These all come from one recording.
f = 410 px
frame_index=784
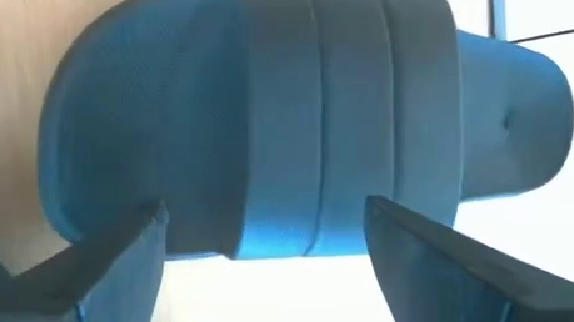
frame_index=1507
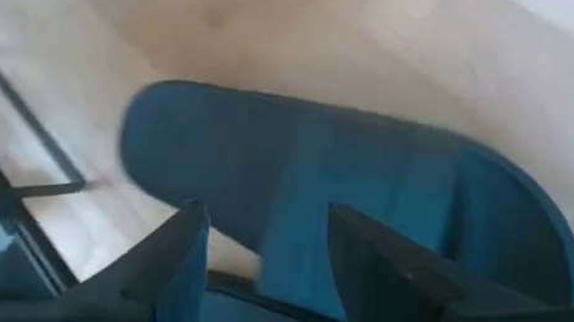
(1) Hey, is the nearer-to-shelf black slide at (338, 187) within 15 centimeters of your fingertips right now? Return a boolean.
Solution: true
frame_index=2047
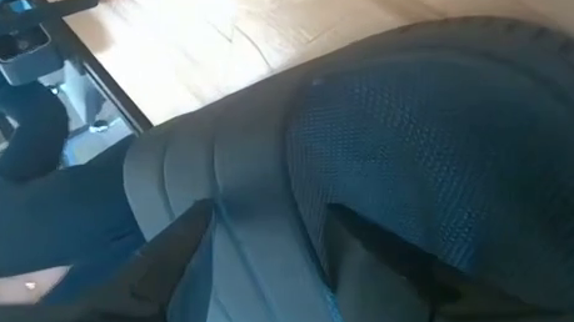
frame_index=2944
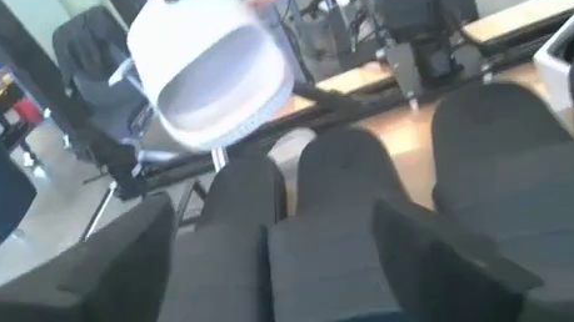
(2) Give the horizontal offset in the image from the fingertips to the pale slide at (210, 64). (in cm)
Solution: The left/right gap between the gripper fingers and the pale slide at (210, 64) measures 3 centimeters left.
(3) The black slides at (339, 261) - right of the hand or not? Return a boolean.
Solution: true
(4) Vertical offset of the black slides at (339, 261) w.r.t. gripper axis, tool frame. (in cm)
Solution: Aligning the fingers with the black slides at (339, 261), as seen in the wrist camera, takes a vertical move of 7 centimeters down.
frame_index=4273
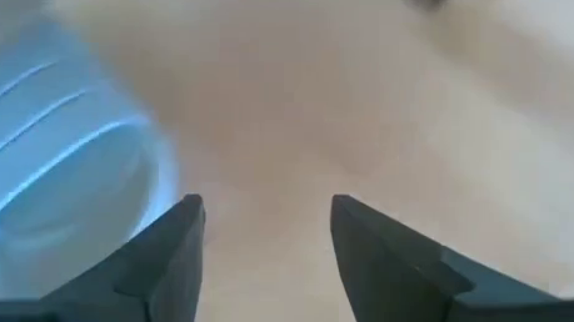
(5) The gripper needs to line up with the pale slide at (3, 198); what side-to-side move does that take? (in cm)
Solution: The off-center distance of the pale slide at (3, 198) from the gripper centerline is 12 centimeters left.
